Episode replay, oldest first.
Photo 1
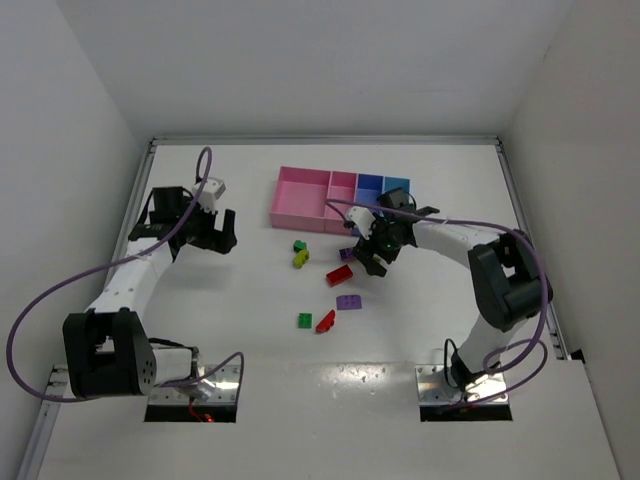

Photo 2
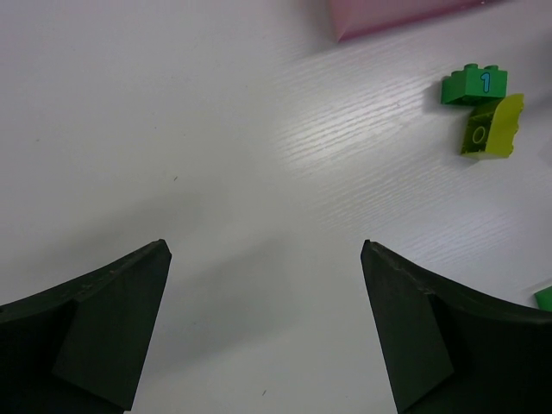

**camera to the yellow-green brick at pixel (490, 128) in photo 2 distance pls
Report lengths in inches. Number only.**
9.7

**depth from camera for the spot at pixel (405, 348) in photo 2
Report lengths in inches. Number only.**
4.0

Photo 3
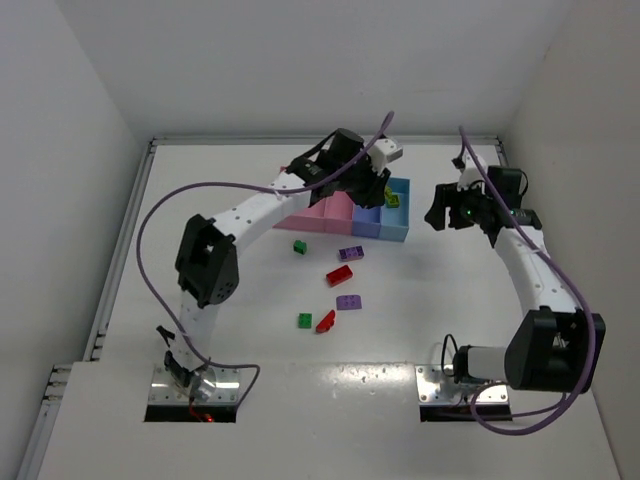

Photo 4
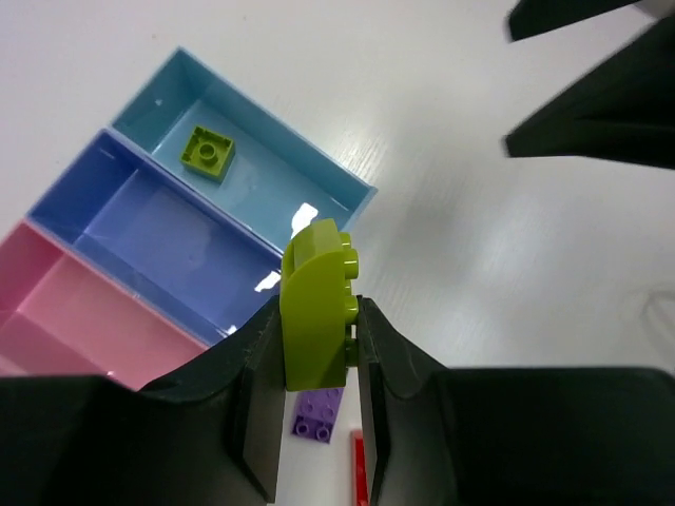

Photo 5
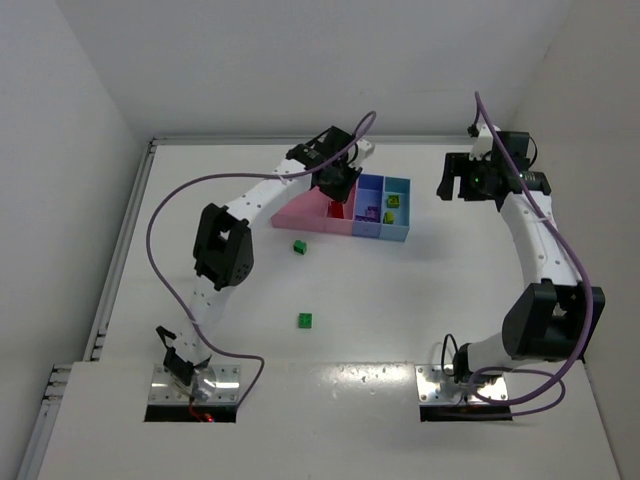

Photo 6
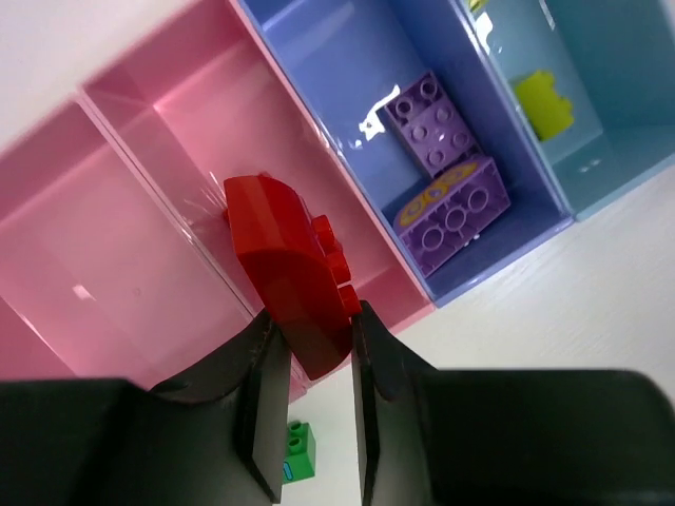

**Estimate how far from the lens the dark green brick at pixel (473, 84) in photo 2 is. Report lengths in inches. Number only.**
9.4

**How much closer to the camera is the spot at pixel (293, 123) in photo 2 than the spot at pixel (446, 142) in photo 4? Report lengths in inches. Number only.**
4.4

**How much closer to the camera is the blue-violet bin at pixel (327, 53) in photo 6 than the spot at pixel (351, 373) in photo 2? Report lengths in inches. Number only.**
2.1

